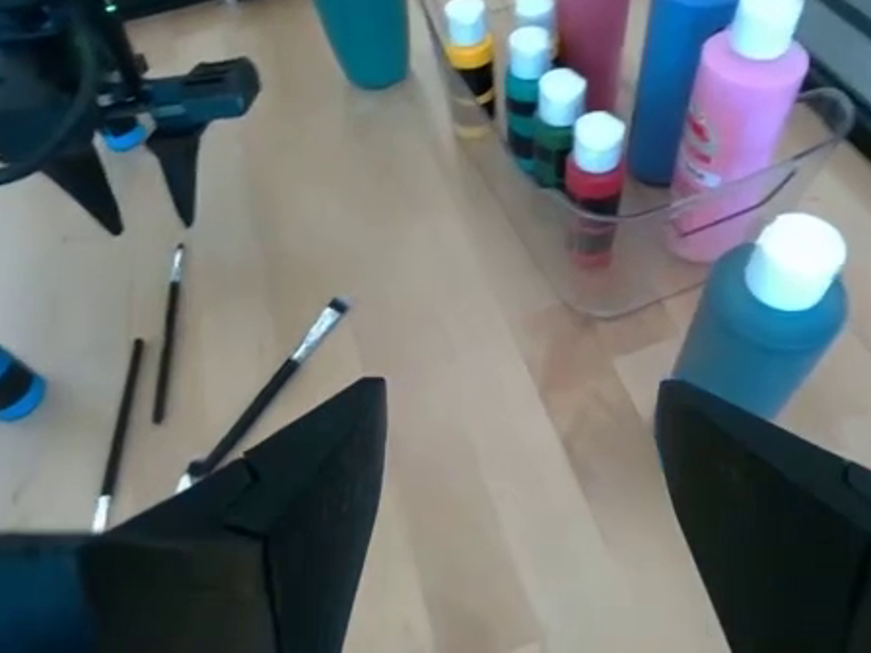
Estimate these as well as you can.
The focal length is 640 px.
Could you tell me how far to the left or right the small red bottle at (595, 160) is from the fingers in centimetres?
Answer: Just about 5.8 centimeters to the right.
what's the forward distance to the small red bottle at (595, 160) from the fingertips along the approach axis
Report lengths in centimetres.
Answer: 25.3 centimeters along the approach axis.
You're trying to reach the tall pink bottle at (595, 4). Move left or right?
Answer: It's right for the tall pink bottle at (595, 4).
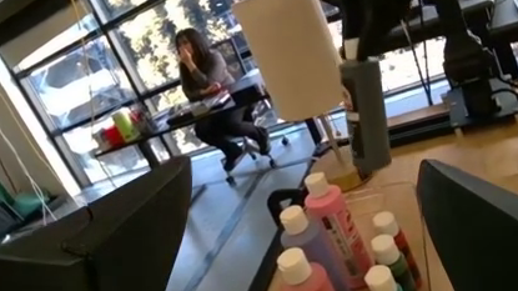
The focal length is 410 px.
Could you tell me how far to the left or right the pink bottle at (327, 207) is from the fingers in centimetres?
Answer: Just about 6.6 centimeters to the right.
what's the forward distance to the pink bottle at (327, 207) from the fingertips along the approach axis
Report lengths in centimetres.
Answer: 33.7 centimeters along the approach axis.
